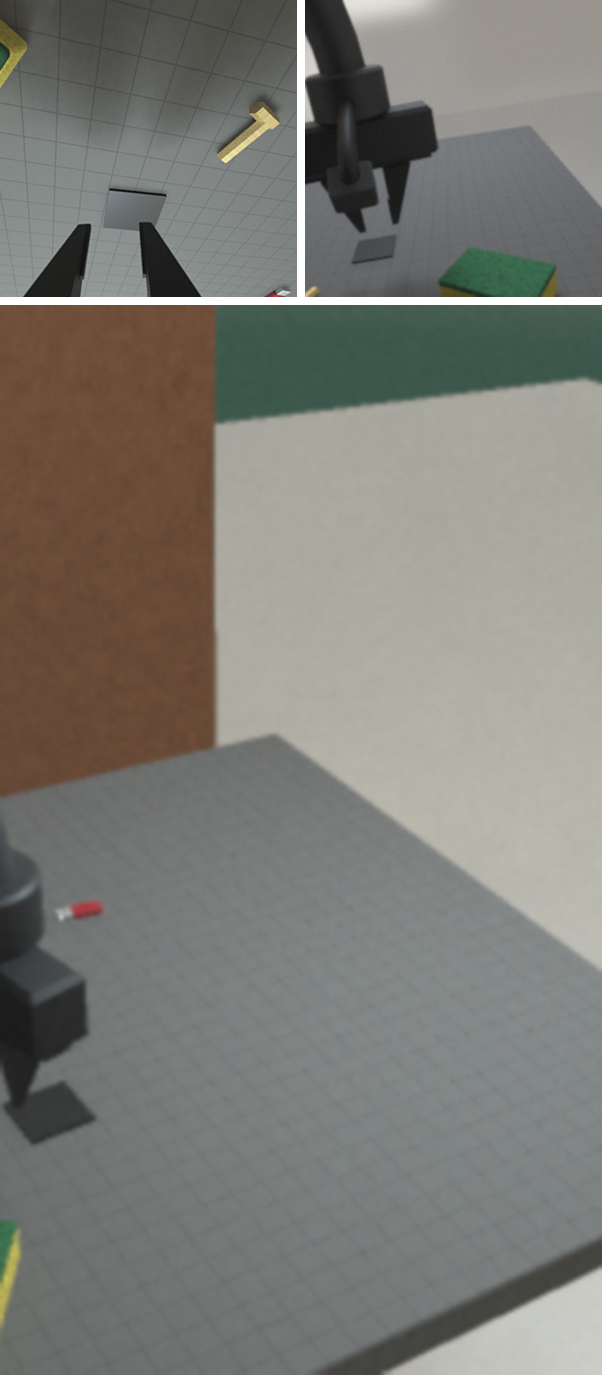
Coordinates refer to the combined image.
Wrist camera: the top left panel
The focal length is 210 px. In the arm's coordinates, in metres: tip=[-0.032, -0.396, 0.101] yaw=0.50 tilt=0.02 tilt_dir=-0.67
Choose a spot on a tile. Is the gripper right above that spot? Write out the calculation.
Tile: at (132, 208)
Going straight down, the gripper lands at: (116, 172)
Error right in the picture ≈ 0.012 m
Error up in the picture ≈ -0.038 m
Picture right, in the arm's axes = (cos(yaw), sin(yaw)) = (cos(0.50), sin(0.50)) = (0.878, 0.479)
Picture up, in the arm's axes = (-sin(yaw), cos(yaw)) = (-0.479, 0.878)
Move = error right × picture right + error up × picture up = 0.012 × (0.878, 0.479) + (-0.038) × (-0.479, 0.878) = (0.029, -0.028) m
Target = tip + move = (-0.032, -0.396) + (0.029, -0.028) = (-0.003, -0.424) m
Distance to move = √(0.029² + (-0.028)²) = 0.040 m
Lined up (within 0.02 m)? 0.040 ≥ 0.02, so no
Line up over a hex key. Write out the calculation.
Hex key: at (251, 131)
Going straight down, the gripper lands at: (116, 172)
Error right in the picture ≈ 0.089 m
Error up in the picture ≈ 0.036 m
Picture right, in the arm's axes = (cos(yaw), sin(yaw)) = (cos(0.50), sin(0.50)) = (0.878, 0.479)
Picture up, in the arm's axes = (-sin(yaw), cos(yaw)) = (-0.479, 0.878)
Move = error right × picture right + error up × picture up = 0.089 × (0.878, 0.479) + 0.036 × (-0.479, 0.878) = (0.061, 0.074) m
Target = tip + move = (-0.032, -0.396) + (0.061, 0.074) = (0.029, -0.322) m
Distance to move = √(0.061² + 0.074²) = 0.096 m
Already lined up (within 0.02 m)? 0.096 ≥ 0.02, so no
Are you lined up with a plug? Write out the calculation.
Plug: at (276, 296)
Going straight down, the gripper lands at: (116, 172)
Error right in the picture ≈ 0.198 m
Error up in the picture ≈ -0.212 m
Picture right, in the arm's axes = (cos(yaw), sin(yaw)) = (cos(0.50), sin(0.50)) = (0.878, 0.479)
Picture up, in the arm's axes = (-sin(yaw), cos(yaw)) = (-0.479, 0.878)
Move = error right × picture right + error up × picture up = 0.198 × (0.878, 0.479) + (-0.212) × (-0.479, 0.878) = (0.275, -0.091) m
Target = tip + move = (-0.032, -0.396) + (0.275, -0.091) = (0.243, -0.487) m
Distance to move = √(0.275² + (-0.091)²) = 0.290 m
Lined up (within 0.02 m)? 0.290 ≥ 0.02, so no
